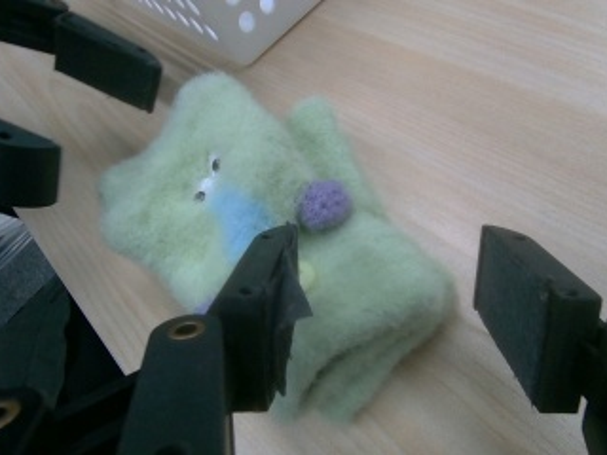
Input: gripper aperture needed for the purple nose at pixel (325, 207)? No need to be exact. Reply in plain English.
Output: I'd put it at 15 mm.
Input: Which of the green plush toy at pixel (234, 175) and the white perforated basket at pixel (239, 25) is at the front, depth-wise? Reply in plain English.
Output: That's the green plush toy.
